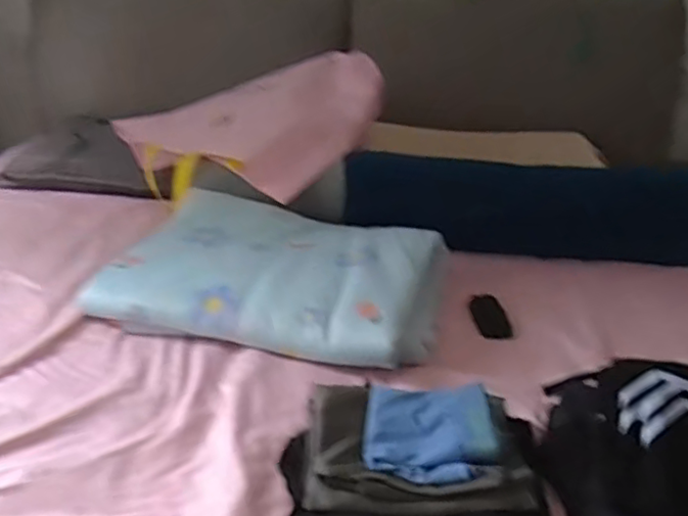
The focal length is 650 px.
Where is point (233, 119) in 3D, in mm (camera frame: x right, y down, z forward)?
(-238, -299, 1395)

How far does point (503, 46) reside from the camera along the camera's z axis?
5.980 ft

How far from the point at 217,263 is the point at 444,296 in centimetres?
38.2

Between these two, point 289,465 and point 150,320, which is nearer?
point 289,465

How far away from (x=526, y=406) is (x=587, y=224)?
0.550m

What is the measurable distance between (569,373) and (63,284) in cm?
82.8

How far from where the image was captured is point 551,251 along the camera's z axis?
4.373ft

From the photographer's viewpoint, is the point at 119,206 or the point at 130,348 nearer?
the point at 130,348

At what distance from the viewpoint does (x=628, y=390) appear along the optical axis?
2.462ft

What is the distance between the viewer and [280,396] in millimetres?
831

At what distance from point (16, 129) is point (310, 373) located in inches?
61.67

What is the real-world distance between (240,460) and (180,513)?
8.8 centimetres

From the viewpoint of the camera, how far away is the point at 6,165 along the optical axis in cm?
159.9

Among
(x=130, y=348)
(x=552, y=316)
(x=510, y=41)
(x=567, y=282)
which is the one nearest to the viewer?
(x=130, y=348)

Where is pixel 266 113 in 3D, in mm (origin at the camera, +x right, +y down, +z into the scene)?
(-167, -308, 1391)

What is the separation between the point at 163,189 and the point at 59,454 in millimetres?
730

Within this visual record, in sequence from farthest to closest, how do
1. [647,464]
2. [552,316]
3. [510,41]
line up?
[510,41] > [552,316] > [647,464]

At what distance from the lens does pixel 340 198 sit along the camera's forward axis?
128.0 cm

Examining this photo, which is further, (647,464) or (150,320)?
(150,320)

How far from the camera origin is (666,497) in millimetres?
679

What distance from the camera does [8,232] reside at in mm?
1285

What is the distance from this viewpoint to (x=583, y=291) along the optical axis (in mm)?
1187

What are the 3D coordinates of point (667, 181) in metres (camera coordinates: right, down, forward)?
(0.606, -0.144, 1.250)
